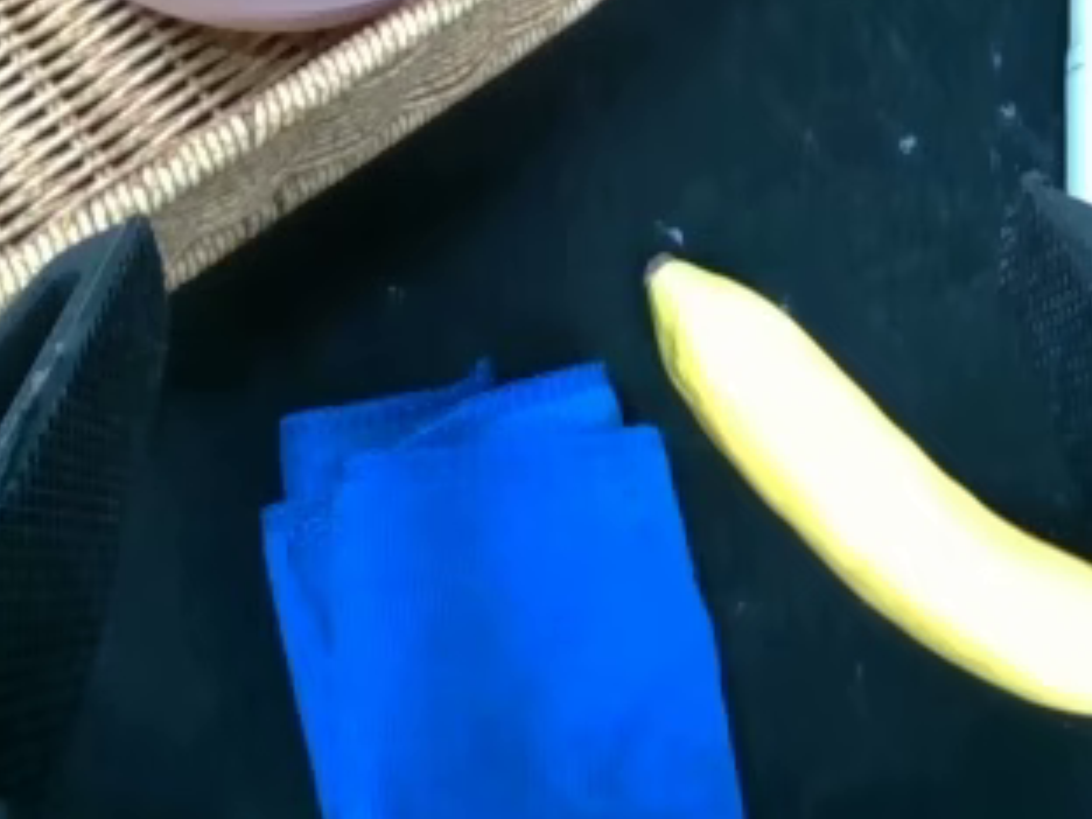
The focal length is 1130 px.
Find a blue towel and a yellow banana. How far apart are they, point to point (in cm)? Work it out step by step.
Blue towel: pixel (491, 614), depth ≈ 23.2 cm
Yellow banana: pixel (988, 593), depth ≈ 26.3 cm
Offset across the image ≈ 11.6 cm
Depth offset = 26.3 − 23.2 = 3.1 cm
Distance = √(offset across the image² + depth offset²) = √(11.6² + 3.1²) = 12.0 cm
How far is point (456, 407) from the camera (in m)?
0.24
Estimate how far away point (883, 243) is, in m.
0.31
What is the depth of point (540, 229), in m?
0.30
